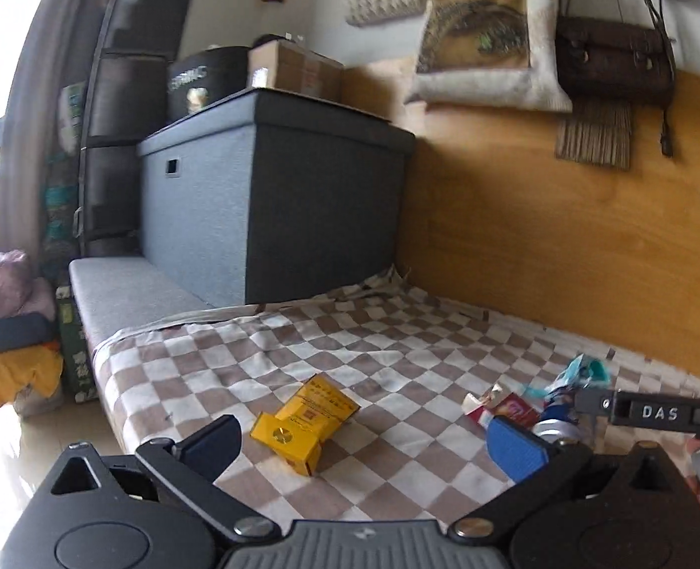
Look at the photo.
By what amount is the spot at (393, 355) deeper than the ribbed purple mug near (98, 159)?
not visible
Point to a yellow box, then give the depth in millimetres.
(305, 417), 290 millimeters
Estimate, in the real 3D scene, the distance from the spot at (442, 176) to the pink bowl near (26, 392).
no pink bowl visible
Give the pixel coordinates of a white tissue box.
white tissue box not visible
